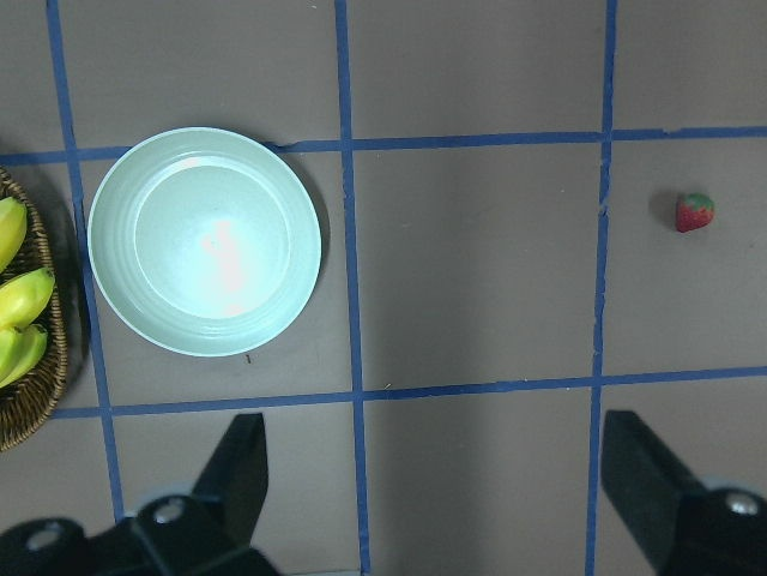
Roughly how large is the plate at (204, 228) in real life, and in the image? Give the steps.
Physical size: about 19.5 cm
Edges: (88, 241), (320, 241)
Size in pixels = 320 - 88 = 232 px
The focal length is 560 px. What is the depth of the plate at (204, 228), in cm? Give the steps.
Distance = focal length * physical size / size in pixels = 560 * 19.5 / 232 = 47.1 cm
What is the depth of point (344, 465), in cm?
55.5
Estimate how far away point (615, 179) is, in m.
0.522
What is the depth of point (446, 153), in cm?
50.6
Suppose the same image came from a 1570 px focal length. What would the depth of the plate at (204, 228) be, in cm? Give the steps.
Distance = focal length * physical size / size in pixels = 1570 * 19.5 / 232 = 132.0 cm
